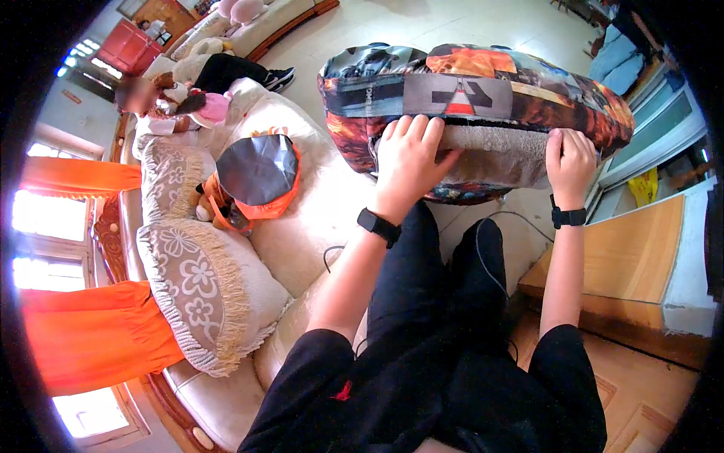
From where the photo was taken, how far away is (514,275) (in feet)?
3.250

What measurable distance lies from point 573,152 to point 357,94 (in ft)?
0.983

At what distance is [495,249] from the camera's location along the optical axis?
0.568 m

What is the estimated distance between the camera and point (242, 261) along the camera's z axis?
72.8 centimetres

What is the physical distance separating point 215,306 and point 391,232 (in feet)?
1.934

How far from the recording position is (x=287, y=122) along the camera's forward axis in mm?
895

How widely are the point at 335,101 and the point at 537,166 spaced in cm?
32.4

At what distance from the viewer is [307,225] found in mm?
830

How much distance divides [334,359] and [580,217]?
1.351ft

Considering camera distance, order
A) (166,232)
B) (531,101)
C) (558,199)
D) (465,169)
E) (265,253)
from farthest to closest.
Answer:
(265,253), (166,232), (465,169), (558,199), (531,101)

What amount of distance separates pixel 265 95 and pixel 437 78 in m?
1.163

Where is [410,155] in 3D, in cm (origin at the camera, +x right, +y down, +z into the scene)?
(4.9, -10.3, 25.9)

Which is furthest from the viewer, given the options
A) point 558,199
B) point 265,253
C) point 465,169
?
point 265,253

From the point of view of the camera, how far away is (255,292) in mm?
686

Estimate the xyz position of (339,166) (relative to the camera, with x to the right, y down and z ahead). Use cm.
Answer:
(-10.8, -27.0, 78.3)

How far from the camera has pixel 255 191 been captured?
75.7 centimetres

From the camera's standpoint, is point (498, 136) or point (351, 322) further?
point (351, 322)

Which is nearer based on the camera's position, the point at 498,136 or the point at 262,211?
the point at 498,136

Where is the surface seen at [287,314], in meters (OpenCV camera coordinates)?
(-0.290, 0.249, 0.755)

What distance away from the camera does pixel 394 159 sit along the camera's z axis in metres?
0.277

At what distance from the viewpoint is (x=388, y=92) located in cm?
25.7

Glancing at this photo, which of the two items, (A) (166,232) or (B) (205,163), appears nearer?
(A) (166,232)

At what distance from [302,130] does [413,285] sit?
776 mm
